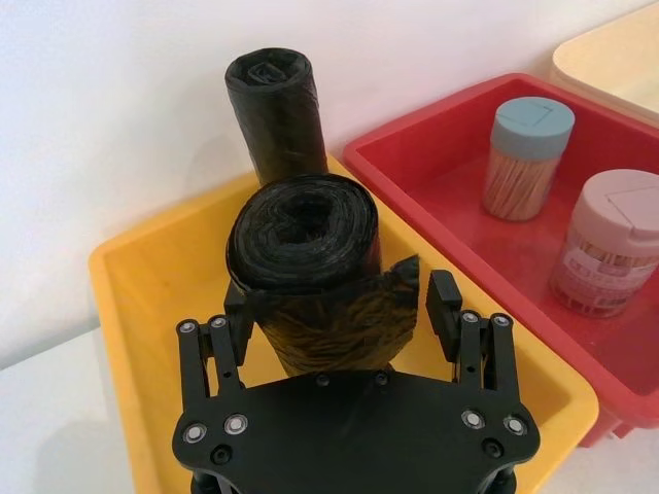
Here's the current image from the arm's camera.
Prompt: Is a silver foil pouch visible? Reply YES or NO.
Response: NO.

Prompt: Locate any garbage bag with one point.
Response: (308, 272)

